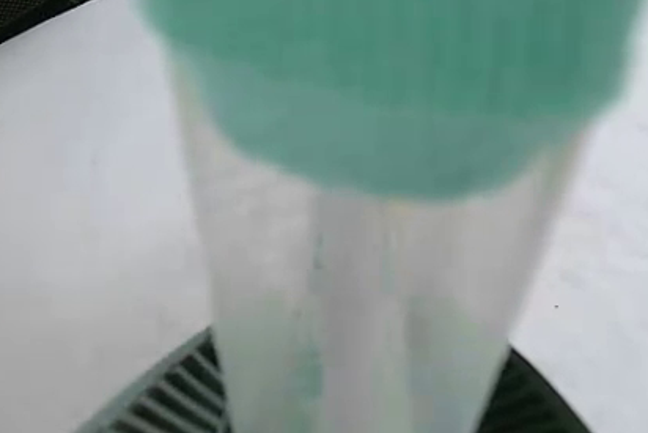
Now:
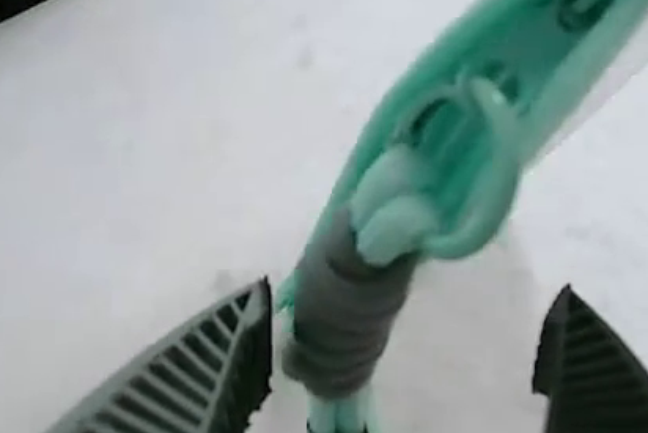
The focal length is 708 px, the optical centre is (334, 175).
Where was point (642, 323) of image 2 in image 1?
[574, 273]
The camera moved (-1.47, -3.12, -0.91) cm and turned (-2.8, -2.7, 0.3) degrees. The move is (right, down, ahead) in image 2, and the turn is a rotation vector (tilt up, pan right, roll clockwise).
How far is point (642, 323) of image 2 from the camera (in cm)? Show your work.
Match in image 1: (574, 273)
Lens distortion: small
With the camera's turn undone = (574, 273) rotated by (2.8, 2.7, -0.3) degrees = (611, 238)
Parallax in y = 238 - 323 = -85 px
Pixels from centre = 238 - 175 = 63 px
Depth = (focal length * move down - pixels from centre * move ahead) / parallax = (708 * (-3.12) - 63 * (-0.91)) / (-85) = (-2208.96 - (-57.33)) / (-85) = -2151.63 / (-85) = 25.3 cm
